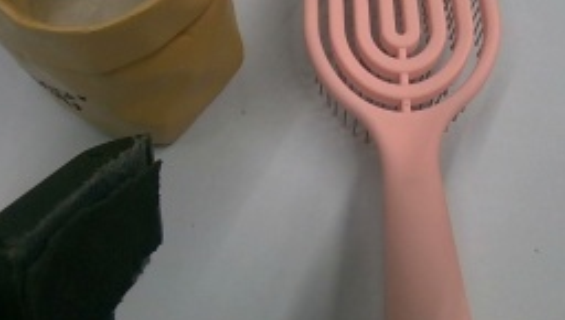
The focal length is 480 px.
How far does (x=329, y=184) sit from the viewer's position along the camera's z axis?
0.19 meters

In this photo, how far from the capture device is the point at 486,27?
16.4 cm

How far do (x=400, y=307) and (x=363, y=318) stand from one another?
0.03 meters

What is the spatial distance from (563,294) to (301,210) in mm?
103

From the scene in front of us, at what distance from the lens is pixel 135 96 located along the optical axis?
0.509 ft

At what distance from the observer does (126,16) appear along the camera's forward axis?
0.12 metres

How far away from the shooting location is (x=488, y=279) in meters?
0.17

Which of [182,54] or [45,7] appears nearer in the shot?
[182,54]

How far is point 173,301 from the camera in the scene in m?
0.18

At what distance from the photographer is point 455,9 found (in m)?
0.17

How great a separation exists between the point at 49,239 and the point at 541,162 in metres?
0.18

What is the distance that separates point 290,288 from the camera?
0.17 metres

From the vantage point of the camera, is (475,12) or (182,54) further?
(475,12)

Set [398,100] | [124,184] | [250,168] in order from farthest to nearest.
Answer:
[250,168] → [398,100] → [124,184]

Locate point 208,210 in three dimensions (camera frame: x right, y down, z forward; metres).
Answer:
(-0.027, 0.019, 0.186)

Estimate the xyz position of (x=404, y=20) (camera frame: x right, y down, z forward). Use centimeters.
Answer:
(4.6, -5.2, 17.3)

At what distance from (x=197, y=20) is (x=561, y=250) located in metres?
0.16
